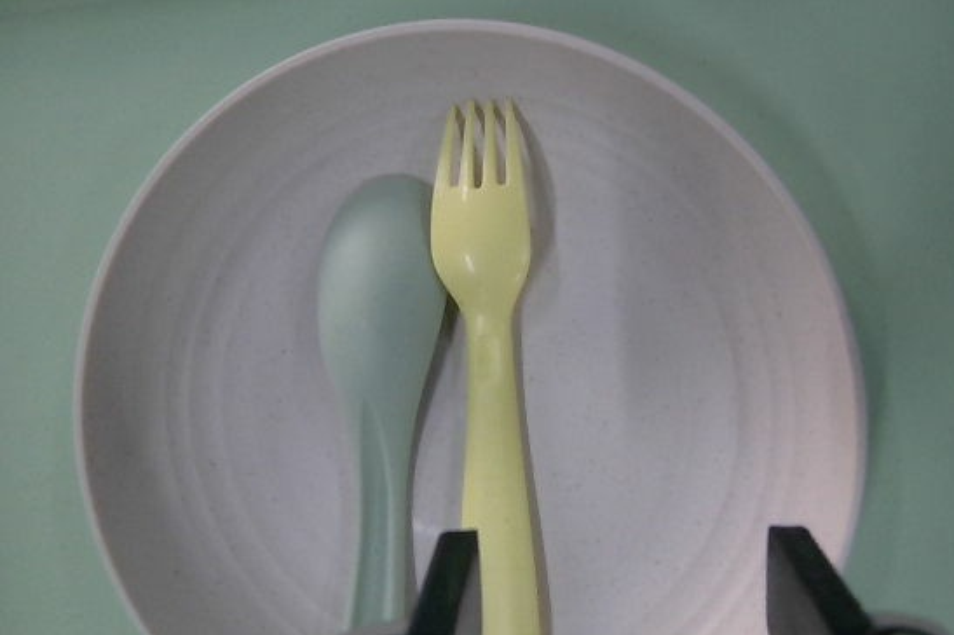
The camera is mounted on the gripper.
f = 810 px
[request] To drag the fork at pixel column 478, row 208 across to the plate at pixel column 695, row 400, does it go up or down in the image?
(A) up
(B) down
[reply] (B) down
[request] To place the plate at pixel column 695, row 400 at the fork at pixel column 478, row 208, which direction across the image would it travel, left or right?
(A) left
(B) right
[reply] (A) left
